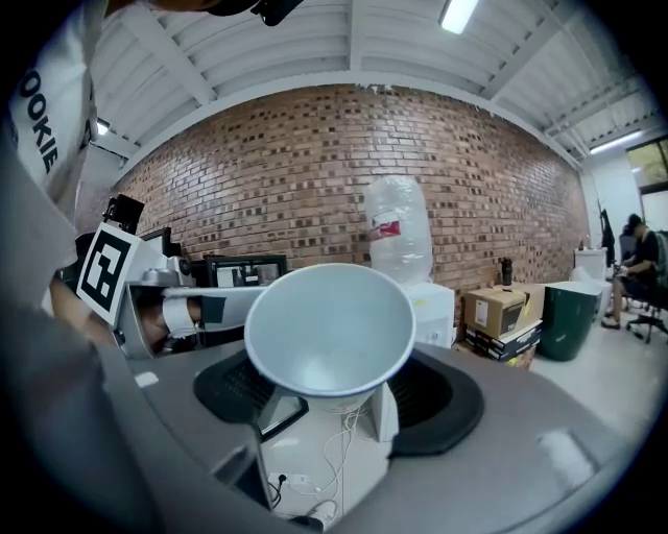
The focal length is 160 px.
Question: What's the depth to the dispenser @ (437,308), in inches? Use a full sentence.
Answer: The dispenser @ (437,308) sits 19.8 in from the camera.

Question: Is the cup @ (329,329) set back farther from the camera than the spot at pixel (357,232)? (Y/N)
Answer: N

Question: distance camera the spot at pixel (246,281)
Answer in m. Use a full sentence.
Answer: From the lens, the spot at pixel (246,281) is about 0.659 m away.

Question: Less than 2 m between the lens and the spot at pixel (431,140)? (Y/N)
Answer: Y

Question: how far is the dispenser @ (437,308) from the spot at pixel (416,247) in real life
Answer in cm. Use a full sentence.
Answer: The real-world distance between the spot at pixel (416,247) and the dispenser @ (437,308) is approximately 23.5 cm.

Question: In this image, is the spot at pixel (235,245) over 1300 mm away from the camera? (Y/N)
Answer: N

